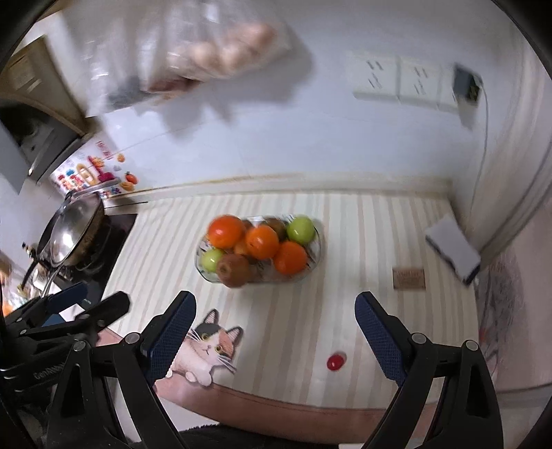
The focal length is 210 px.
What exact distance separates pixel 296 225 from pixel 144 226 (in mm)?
522

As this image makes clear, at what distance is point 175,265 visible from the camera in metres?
0.505

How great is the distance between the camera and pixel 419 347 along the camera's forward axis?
60 millimetres

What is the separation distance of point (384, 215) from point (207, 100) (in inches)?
18.77

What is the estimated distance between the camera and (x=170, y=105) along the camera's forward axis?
38.2 centimetres

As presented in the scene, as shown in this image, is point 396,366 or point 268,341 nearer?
point 396,366

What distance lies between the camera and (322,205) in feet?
1.679

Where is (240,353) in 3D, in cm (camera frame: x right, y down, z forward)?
(-6.4, 22.3, 35.5)

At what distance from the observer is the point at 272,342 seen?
0.357m

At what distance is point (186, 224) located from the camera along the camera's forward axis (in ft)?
1.895

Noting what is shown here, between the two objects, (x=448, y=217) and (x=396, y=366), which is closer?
(x=396, y=366)

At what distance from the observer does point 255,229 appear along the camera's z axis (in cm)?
38.7

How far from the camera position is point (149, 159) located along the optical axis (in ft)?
1.770

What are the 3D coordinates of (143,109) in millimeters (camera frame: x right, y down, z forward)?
(-325, -310, 388)

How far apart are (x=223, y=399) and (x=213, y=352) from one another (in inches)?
3.87

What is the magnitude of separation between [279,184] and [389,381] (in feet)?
1.685

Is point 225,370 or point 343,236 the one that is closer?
point 225,370

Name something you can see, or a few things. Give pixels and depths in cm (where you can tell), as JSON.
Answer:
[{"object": "white box", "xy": [452, 249], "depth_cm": 34.7}, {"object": "brown card", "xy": [408, 278], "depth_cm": 36.3}, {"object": "glass fruit bowl", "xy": [316, 254]}, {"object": "small red tomato", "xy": [336, 361], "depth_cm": 29.8}, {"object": "brown-red apple", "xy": [234, 269], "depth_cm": 36.0}]
